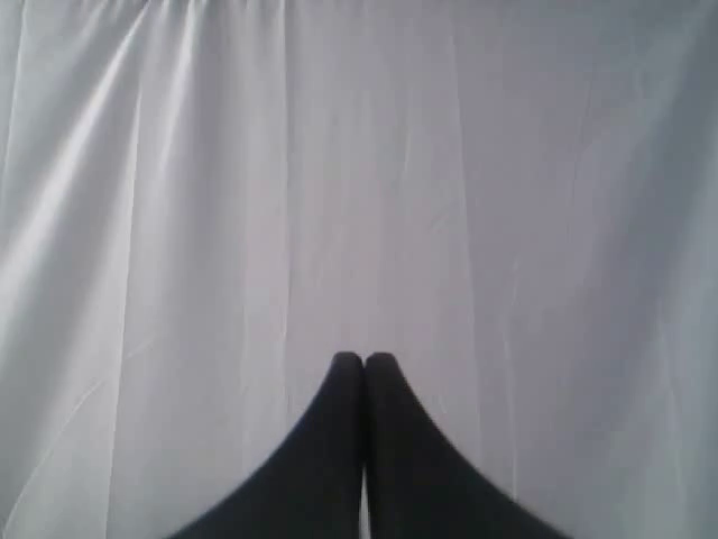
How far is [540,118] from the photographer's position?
0.814m

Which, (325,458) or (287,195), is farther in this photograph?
(287,195)

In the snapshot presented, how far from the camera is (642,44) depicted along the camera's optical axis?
32.44 inches

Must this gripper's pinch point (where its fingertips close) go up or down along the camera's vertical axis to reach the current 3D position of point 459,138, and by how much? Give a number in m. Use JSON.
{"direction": "up", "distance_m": 0.190}

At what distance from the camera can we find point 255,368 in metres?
0.799

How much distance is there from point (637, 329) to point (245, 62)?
0.702 metres

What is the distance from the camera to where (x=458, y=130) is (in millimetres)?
824

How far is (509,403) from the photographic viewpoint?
73.7cm

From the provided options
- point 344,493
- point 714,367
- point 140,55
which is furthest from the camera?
point 140,55

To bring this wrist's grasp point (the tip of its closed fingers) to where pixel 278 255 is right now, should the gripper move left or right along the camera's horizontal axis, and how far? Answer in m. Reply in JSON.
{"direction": "left", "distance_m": 0.119}

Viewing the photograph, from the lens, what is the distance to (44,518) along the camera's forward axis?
31.39 inches

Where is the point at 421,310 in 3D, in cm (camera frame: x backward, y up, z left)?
(-77.2, -9.1, -8.9)

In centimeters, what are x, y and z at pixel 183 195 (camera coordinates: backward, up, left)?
(-85.6, 7.6, 26.9)

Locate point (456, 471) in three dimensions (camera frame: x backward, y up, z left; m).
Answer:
(-0.074, -0.030, -0.013)

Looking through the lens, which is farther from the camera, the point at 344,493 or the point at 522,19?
the point at 522,19

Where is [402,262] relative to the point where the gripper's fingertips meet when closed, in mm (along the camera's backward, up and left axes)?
(-671, 7, -62)

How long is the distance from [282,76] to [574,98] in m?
0.446

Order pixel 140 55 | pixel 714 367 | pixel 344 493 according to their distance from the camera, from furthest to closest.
1. pixel 140 55
2. pixel 714 367
3. pixel 344 493

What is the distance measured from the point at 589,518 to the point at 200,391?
0.548 m

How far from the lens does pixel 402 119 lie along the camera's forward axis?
837 millimetres

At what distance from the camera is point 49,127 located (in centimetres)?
91.6

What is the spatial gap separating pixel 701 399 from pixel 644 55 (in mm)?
488

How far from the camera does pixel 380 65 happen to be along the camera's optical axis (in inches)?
33.75

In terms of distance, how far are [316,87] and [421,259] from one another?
319 mm

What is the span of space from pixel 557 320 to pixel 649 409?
0.153 meters

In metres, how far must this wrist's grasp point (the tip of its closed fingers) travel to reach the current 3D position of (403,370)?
0.663
